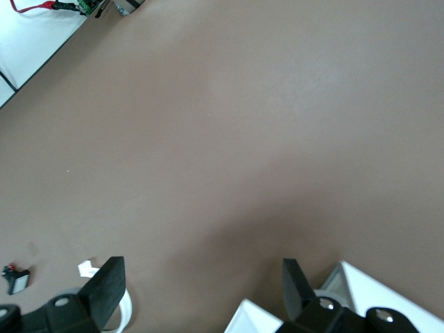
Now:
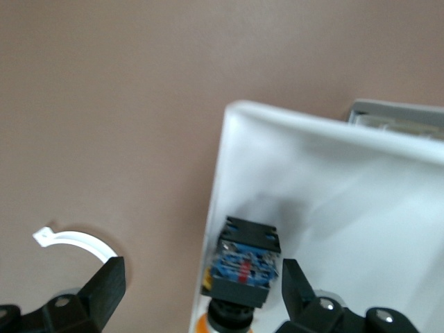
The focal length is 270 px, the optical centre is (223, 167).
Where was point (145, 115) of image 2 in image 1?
[191, 212]
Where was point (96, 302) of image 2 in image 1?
on the gripper
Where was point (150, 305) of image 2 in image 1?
out of view
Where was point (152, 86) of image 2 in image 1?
[203, 196]
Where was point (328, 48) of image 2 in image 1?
[334, 217]
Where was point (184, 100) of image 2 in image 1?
[222, 214]
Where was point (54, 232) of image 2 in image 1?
[92, 266]
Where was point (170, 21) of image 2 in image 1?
[230, 161]
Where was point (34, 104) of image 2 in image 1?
[117, 176]
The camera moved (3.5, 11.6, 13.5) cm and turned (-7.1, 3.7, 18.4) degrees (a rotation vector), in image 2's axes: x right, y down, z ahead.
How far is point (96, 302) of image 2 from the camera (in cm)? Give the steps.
In image 1: it moves with the camera, so can't triangulate
Depth by eye ~ 11.6 cm
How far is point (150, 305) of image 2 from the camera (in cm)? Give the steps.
In image 1: out of view, so can't triangulate
Depth by eye ~ 47.5 cm
